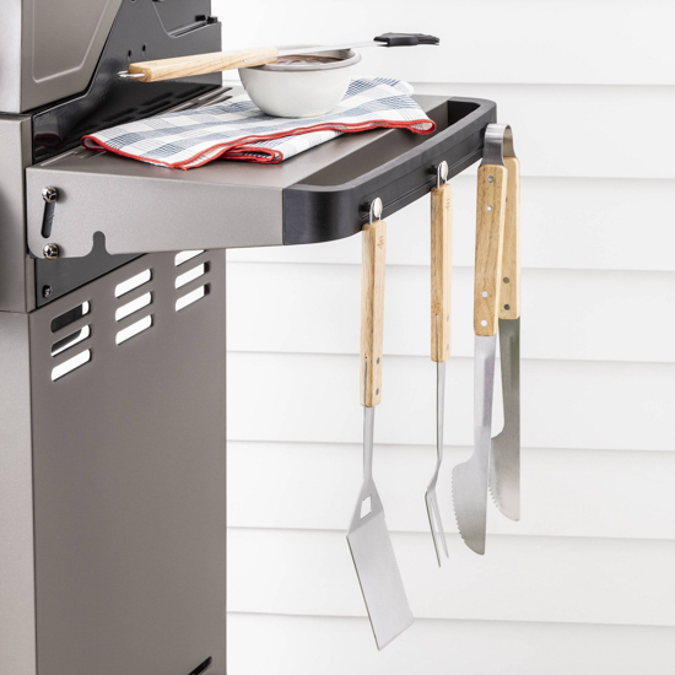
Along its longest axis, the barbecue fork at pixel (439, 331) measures 0.43 metres.
